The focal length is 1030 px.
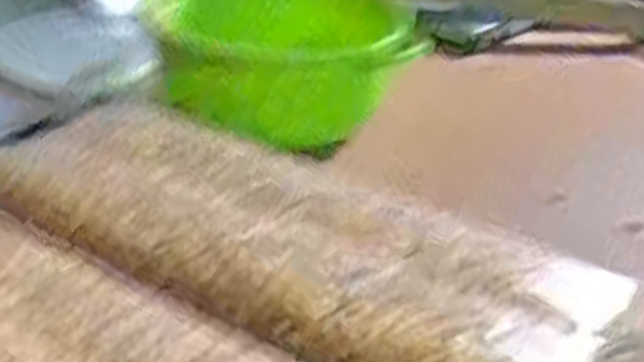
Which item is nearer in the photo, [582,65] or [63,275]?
[63,275]

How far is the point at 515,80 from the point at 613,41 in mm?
109

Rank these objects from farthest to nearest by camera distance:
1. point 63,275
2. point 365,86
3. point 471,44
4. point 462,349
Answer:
1. point 471,44
2. point 365,86
3. point 63,275
4. point 462,349

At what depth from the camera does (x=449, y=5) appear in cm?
115.3

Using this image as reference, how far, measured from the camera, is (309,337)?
1.672ft

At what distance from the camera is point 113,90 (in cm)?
75.9

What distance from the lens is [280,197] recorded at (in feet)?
1.97

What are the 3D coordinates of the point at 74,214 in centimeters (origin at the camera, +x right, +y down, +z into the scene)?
(-13.5, 1.8, 57.2)

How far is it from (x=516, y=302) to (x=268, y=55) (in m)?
0.32

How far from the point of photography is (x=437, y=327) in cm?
48.8

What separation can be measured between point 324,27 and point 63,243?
443 mm

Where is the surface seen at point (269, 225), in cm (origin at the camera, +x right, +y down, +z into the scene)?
(-2.8, 2.4, 56.2)

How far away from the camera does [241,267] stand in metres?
0.53

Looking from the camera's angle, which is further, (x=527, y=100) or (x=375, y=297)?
(x=527, y=100)

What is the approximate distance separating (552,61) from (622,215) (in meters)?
0.21

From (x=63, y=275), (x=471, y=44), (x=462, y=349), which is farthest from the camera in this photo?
(x=471, y=44)

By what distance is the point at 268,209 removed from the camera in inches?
23.06

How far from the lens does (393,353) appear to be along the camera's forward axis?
1.603 feet

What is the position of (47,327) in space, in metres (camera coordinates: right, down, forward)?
(-0.129, 0.069, 0.492)

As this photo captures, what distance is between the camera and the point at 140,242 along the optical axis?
56.4 centimetres

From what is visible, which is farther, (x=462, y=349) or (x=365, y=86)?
(x=365, y=86)

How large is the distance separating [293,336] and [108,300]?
94 mm

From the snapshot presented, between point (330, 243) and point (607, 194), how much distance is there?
0.67m
